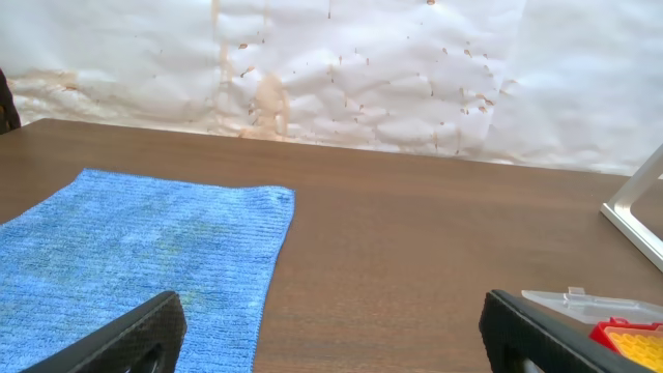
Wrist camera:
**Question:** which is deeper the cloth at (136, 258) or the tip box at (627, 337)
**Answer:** The cloth is the farther one.

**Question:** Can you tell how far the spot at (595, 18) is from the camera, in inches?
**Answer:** 20 inches from the camera.

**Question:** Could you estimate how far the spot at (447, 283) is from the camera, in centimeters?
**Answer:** About 35 centimeters from the camera.

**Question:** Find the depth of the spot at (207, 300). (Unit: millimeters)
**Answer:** Around 298 millimeters.

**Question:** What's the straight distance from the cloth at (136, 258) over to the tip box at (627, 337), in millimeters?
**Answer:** About 413 millimeters.

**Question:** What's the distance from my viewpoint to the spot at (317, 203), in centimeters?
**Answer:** It's roughly 45 centimeters from the lens.

